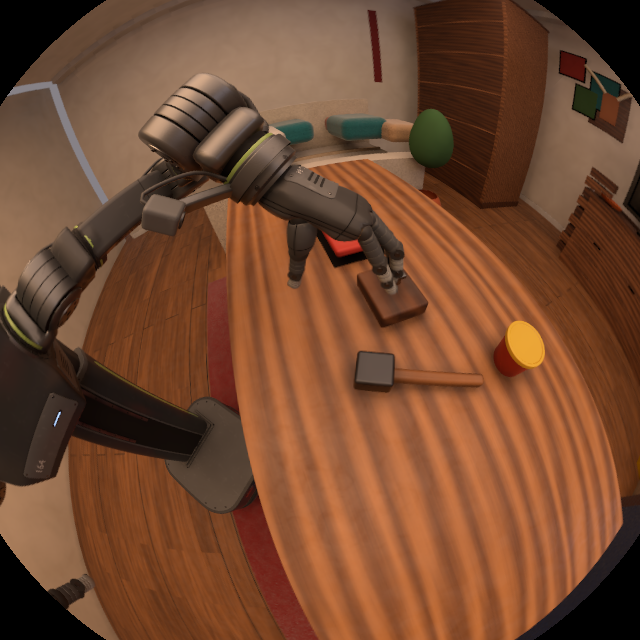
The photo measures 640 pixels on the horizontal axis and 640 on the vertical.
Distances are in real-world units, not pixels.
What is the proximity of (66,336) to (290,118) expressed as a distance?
319.8 cm

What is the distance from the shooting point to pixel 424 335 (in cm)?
39.4

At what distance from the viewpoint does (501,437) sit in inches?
10.48

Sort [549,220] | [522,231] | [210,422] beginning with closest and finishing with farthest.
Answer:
[210,422] < [522,231] < [549,220]

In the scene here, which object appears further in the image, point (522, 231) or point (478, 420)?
point (522, 231)

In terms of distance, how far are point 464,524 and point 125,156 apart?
3.984 m

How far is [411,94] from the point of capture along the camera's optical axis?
2.087 meters

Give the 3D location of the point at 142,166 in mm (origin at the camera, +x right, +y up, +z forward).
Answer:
(-2354, 2036, 1950)

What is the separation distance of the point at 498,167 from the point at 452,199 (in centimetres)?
70.8

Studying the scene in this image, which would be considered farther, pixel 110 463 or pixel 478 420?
pixel 110 463

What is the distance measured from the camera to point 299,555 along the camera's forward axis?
0.695 ft

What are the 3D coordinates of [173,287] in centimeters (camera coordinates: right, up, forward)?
(-130.0, 28.8, 176.5)

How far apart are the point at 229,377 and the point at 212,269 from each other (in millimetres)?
1042

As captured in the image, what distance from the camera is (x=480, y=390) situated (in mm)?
320

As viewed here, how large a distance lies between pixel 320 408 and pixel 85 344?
109.57 inches

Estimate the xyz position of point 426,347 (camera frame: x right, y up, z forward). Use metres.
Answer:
(0.189, -0.049, 0.380)

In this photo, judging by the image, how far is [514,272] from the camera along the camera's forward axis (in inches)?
56.36

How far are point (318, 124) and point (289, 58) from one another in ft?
3.928

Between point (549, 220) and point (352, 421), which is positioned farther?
point (549, 220)

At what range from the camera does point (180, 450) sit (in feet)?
2.263

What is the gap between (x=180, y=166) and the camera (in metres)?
0.124

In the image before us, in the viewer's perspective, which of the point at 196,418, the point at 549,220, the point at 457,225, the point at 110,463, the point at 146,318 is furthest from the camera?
the point at 549,220

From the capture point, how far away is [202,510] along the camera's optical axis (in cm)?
80.4
